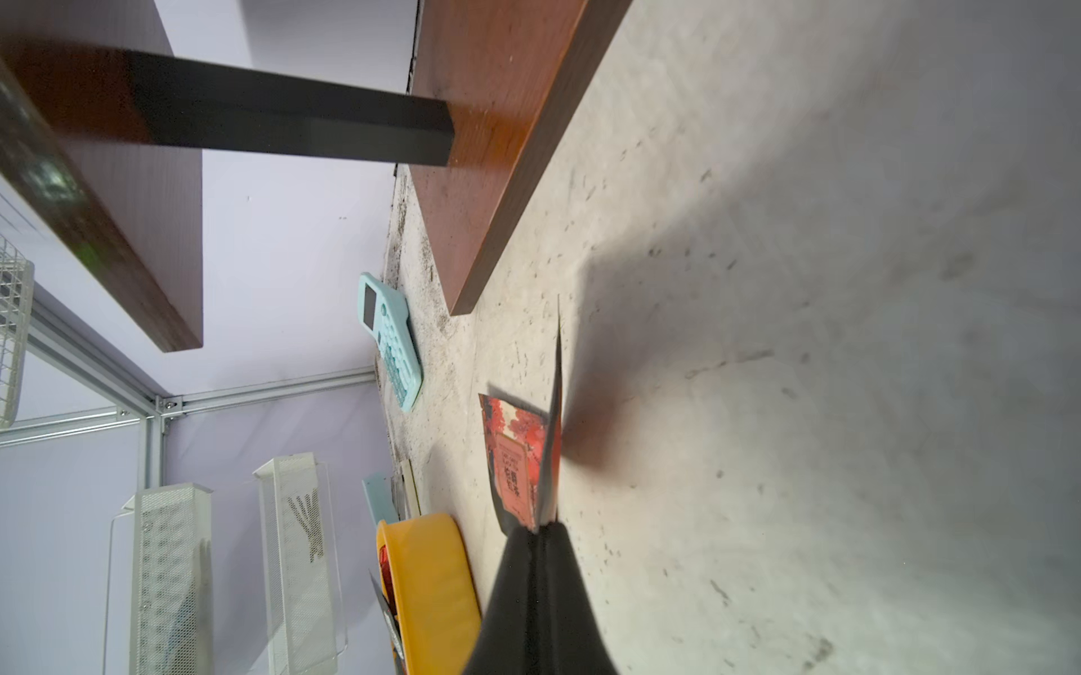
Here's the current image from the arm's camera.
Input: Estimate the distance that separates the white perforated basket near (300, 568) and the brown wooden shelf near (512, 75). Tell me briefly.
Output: roughly 76.0 cm
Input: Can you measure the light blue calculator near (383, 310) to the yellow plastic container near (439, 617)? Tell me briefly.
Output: Just about 29.4 cm.
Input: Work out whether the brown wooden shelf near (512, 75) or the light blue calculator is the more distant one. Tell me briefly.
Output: The light blue calculator, it's more distant.
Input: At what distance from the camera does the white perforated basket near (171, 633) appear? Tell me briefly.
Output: Estimated at 54.0 cm.
